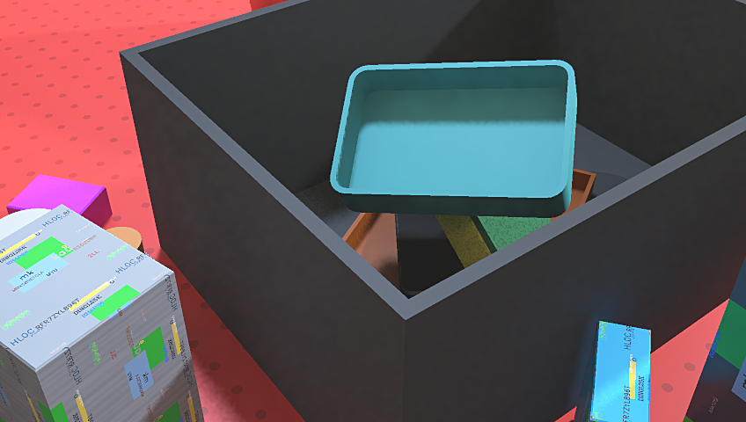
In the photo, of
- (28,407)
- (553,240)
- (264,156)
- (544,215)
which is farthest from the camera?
(264,156)

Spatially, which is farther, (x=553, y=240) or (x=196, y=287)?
(x=196, y=287)

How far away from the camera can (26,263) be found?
1.154 feet

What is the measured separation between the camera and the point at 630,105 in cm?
72.1

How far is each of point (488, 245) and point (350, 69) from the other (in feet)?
0.69

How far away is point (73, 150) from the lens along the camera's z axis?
75.1 cm

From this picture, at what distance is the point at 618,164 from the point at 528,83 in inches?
8.94

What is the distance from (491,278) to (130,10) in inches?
28.89

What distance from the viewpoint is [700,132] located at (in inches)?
26.47

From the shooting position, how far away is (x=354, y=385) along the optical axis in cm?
43.0

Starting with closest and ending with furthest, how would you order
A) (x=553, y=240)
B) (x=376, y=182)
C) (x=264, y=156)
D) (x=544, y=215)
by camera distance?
1. (x=553, y=240)
2. (x=544, y=215)
3. (x=376, y=182)
4. (x=264, y=156)

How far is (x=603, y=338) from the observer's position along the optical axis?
0.46 m

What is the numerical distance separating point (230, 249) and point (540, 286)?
19.6 cm

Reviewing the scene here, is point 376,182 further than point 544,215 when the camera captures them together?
Yes

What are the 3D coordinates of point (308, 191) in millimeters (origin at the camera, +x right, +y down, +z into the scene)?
(-54, -17, 700)

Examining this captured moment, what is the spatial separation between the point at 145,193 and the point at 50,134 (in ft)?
0.46

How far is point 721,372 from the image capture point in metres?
0.47

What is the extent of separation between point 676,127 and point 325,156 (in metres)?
0.29

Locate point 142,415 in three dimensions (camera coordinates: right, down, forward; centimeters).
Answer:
(-10.2, 9.1, 37.0)

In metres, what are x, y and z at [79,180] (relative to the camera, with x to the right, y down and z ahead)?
(-0.253, -0.026, 0.716)

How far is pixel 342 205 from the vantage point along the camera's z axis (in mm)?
685

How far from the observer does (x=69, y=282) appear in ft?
1.12
